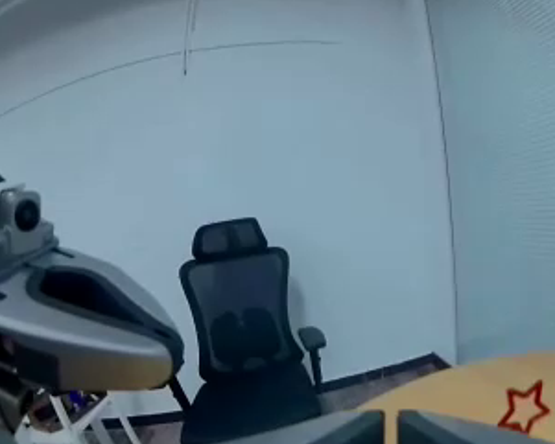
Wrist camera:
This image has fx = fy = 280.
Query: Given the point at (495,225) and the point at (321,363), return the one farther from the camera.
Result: the point at (321,363)
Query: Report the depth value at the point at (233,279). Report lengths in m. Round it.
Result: roughly 1.4 meters
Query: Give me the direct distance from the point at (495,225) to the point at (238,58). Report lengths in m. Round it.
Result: roughly 1.7 meters
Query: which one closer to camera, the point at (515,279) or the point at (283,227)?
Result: the point at (515,279)
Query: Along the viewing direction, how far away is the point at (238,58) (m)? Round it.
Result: roughly 1.7 meters
